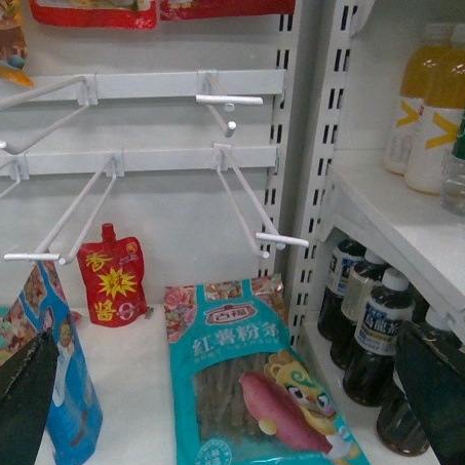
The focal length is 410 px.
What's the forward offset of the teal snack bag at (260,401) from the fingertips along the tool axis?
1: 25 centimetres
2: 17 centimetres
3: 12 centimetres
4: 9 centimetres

1

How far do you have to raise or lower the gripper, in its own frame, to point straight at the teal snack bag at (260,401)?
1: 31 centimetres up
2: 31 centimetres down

2

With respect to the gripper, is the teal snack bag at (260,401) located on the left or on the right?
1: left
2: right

2

